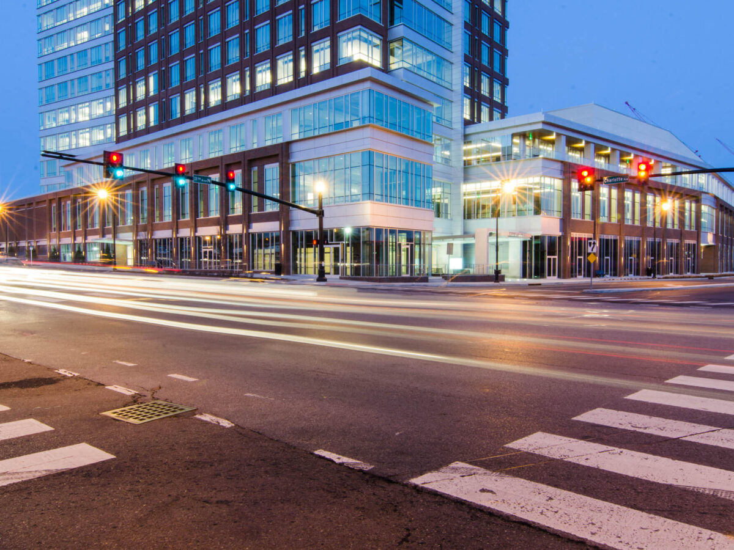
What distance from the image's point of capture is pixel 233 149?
5178cm

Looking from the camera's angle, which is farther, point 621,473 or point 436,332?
point 436,332

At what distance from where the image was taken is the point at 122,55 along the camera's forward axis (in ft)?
225

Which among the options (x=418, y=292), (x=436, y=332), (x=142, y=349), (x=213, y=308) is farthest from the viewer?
(x=418, y=292)

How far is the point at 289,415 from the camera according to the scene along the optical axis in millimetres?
5664

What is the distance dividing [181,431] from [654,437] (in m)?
4.50

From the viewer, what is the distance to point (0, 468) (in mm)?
4227

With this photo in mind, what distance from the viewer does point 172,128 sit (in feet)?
189

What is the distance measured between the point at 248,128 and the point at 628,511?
5092cm

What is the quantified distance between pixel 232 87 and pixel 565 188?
35652 millimetres

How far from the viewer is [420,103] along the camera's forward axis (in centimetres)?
4606

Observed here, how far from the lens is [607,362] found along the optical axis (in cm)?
845

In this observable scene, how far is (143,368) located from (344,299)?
1443 centimetres

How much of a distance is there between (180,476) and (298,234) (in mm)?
42588

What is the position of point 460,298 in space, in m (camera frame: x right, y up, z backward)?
(4.35, -1.09, -24.28)

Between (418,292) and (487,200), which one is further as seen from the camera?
(487,200)

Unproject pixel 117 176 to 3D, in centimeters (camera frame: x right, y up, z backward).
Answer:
(-1021, 404, -2144)

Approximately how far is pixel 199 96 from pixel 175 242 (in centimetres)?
1620

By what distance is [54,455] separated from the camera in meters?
4.49

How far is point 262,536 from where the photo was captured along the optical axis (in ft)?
10.4

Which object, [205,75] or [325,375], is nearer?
[325,375]

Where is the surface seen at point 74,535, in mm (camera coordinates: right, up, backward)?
(-1787, -1596, -3209)

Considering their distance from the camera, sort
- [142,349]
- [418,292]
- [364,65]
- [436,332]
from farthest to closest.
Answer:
1. [364,65]
2. [418,292]
3. [436,332]
4. [142,349]
